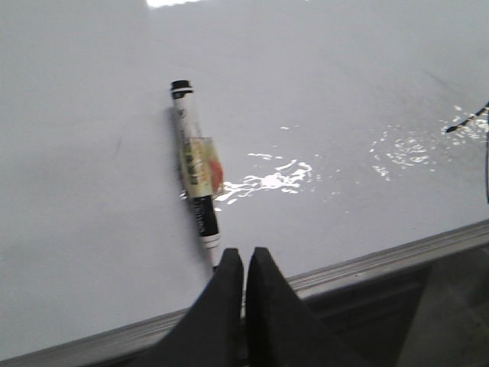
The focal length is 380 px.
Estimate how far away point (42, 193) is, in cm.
25.5
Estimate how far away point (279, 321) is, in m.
0.07
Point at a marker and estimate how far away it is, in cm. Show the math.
Location: (194, 164)
Edges: (184, 80), (206, 248)
Apparent size = √((206 − 184)² + (248 − 80)²) = 169 px
Real size ≈ 11.2 cm
Depth = focal length × real size / apparent size = 380 × 11.2 / 169 = 25.2 cm
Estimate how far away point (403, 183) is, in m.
0.31
